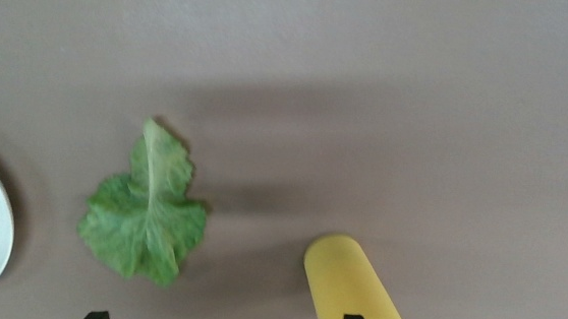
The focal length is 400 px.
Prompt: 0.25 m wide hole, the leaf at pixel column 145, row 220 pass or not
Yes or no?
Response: Yes.

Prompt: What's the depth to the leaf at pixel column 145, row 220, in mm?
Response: 385 mm.

